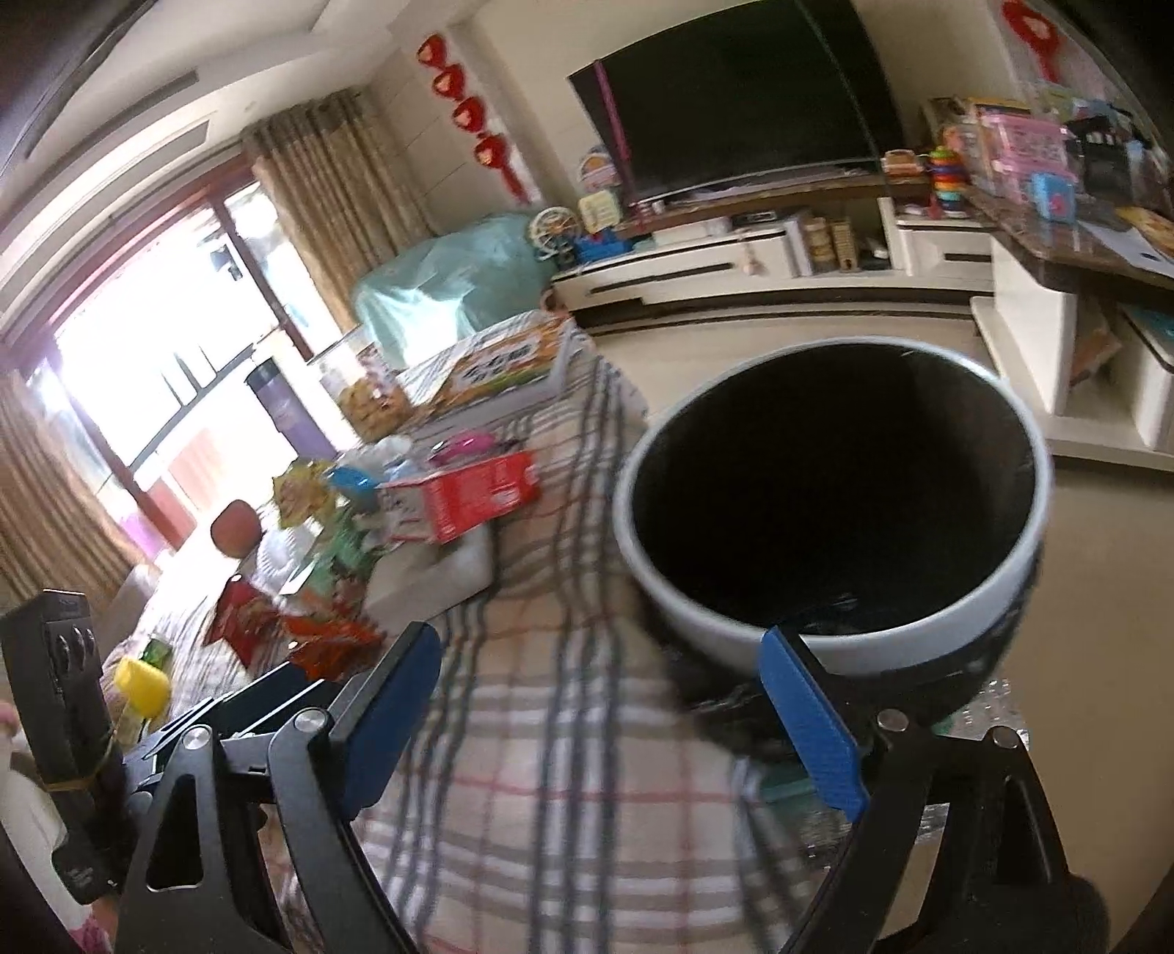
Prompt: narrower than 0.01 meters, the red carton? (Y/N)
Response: N

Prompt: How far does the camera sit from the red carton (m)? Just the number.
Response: 0.211

